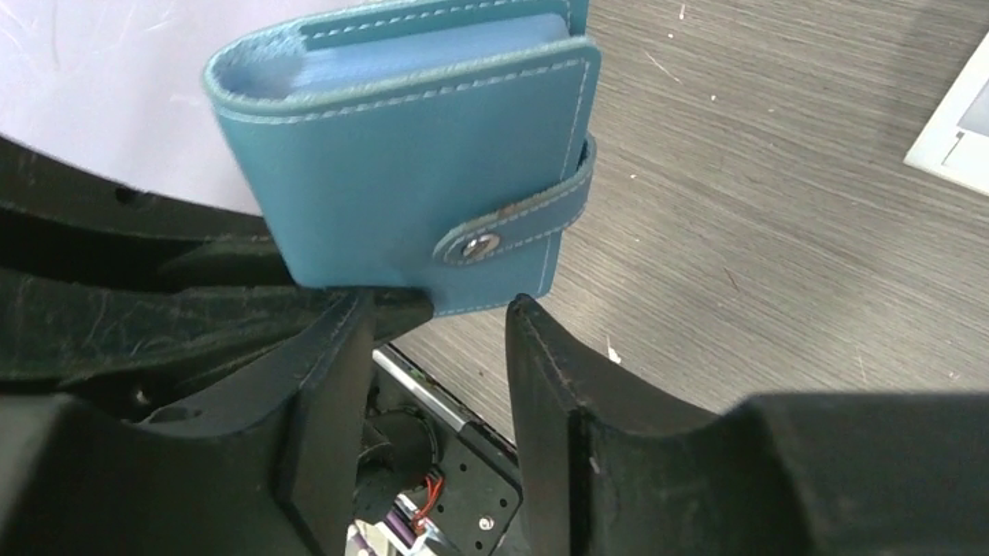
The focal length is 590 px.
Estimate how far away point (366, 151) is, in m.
0.118
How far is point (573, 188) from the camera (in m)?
0.144
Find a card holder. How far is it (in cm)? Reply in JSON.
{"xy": [404, 104], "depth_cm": 11.0}
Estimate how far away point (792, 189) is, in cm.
36.5
